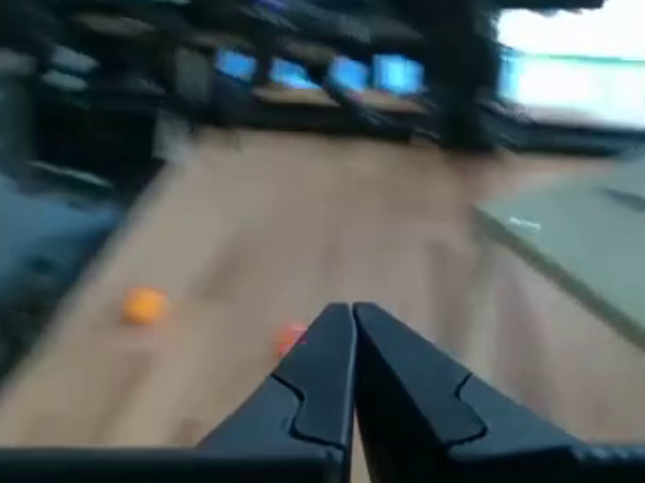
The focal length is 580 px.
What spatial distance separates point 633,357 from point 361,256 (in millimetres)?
249

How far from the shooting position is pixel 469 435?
0.06 metres

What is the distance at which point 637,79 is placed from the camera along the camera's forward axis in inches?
114.39

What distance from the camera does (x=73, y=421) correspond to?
0.41m

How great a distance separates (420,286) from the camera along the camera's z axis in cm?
54.4

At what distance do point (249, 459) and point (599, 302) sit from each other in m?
0.30

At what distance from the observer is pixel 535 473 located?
0.04 meters

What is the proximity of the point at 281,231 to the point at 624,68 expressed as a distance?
9.599 ft

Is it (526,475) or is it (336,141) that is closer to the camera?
(526,475)

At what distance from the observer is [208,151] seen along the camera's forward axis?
753mm

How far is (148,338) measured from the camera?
47.7 centimetres

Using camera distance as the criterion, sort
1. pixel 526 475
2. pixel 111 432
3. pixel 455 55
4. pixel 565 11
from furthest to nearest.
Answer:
1. pixel 565 11
2. pixel 455 55
3. pixel 111 432
4. pixel 526 475

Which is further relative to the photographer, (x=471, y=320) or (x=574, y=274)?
(x=471, y=320)

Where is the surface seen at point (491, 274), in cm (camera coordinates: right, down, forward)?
(16.2, 3.1, 56.2)

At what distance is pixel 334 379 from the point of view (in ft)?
0.24

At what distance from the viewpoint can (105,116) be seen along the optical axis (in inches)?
32.64

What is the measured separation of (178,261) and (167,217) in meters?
0.08

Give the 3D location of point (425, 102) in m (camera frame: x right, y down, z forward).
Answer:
(0.147, -0.201, 0.826)

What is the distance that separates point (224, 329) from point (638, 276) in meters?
0.31

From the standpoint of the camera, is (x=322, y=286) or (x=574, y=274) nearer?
(x=574, y=274)

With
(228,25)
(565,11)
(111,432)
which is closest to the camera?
(228,25)

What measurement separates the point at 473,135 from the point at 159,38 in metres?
0.50

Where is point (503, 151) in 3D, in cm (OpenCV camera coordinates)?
(24.2, -12.1, 77.6)
